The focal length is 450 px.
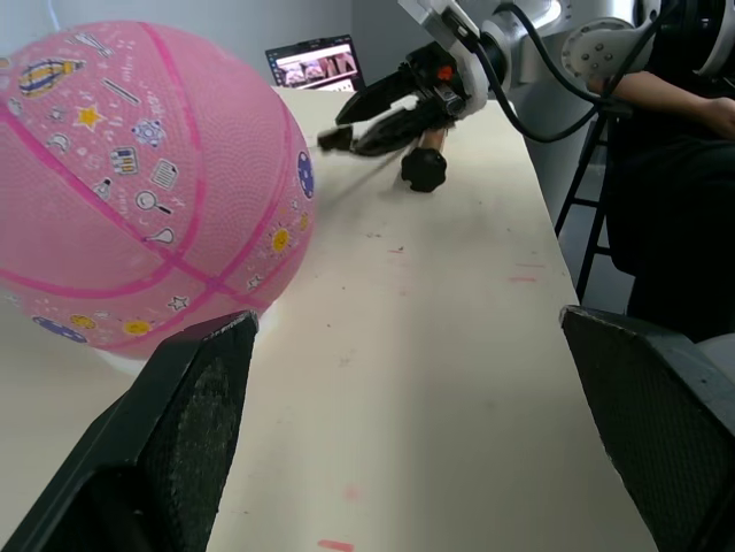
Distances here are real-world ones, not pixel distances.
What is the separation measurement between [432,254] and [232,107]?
0.201 metres

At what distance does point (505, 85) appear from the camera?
370 mm

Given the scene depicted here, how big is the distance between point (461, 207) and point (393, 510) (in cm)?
28.3

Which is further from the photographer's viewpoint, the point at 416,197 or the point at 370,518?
the point at 416,197

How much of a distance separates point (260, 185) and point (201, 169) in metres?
0.024

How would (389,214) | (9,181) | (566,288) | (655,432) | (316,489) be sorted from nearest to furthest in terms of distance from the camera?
(655,432)
(9,181)
(316,489)
(566,288)
(389,214)

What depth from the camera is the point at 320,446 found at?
21.0cm

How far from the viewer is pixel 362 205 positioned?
408 millimetres

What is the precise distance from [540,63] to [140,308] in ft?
1.148

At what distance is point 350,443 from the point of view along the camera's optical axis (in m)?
0.212

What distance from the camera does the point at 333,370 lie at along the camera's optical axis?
0.816ft

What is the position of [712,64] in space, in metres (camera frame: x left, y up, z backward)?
(-0.270, 0.165, -0.345)

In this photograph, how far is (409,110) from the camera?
0.385m

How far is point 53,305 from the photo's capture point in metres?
0.167

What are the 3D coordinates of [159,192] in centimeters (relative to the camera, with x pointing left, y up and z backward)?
(7.7, 3.1, -16.4)

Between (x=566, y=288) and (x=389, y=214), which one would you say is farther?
(x=389, y=214)

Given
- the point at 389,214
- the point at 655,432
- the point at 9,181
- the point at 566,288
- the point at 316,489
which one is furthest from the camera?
the point at 389,214

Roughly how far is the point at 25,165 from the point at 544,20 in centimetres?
36.1

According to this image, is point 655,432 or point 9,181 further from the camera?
point 9,181

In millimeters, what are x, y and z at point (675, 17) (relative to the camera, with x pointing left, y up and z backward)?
(-237, 198, -339)

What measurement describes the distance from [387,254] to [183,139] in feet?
0.654

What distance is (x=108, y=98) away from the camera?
16.1 cm

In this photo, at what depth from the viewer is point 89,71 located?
0.164m
